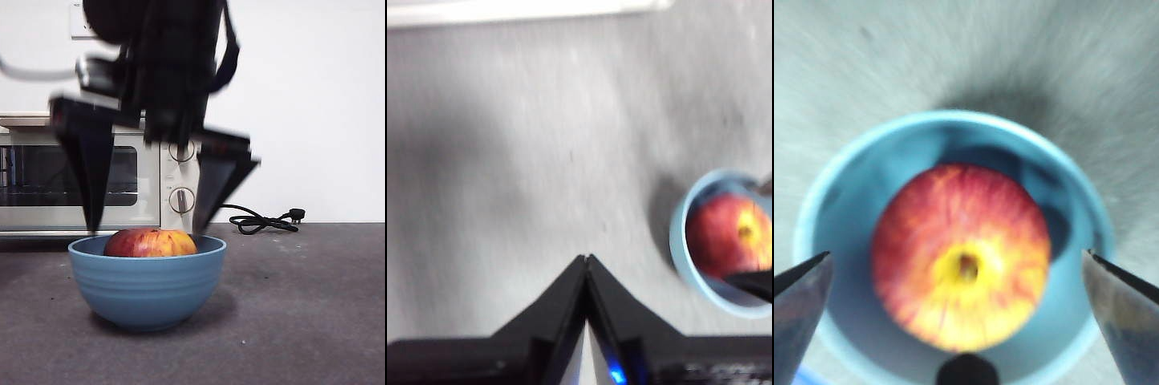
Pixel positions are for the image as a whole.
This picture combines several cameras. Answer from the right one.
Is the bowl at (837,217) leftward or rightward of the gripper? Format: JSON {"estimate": "left"}
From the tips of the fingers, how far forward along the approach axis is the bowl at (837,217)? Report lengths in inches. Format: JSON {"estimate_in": 0.9}
